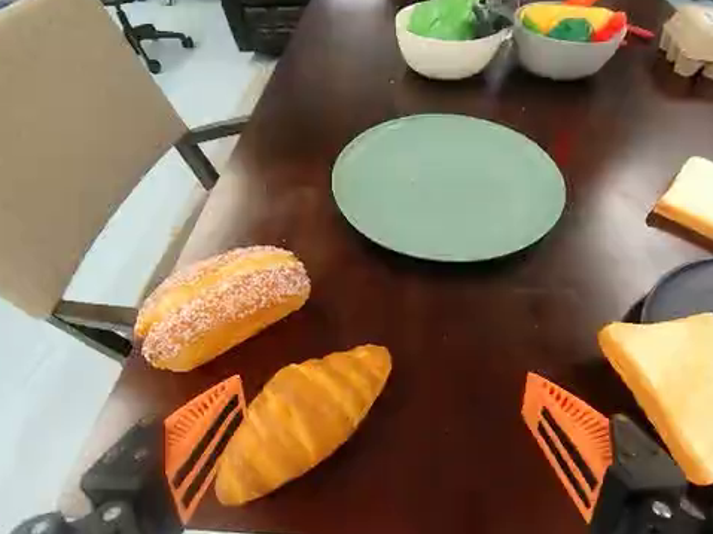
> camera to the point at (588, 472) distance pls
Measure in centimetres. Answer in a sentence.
Measured from the camera, the point at (588, 472) is 10.9cm away.
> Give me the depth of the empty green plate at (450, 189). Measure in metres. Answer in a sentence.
Relative to the camera, the empty green plate at (450, 189) sits at a depth of 0.400m.
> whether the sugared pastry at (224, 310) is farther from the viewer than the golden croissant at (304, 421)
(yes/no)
yes
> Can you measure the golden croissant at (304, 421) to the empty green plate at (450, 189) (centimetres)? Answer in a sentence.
As the crow flies, the golden croissant at (304, 421) to the empty green plate at (450, 189) is 29.4cm.
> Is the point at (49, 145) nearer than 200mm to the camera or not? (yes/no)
no
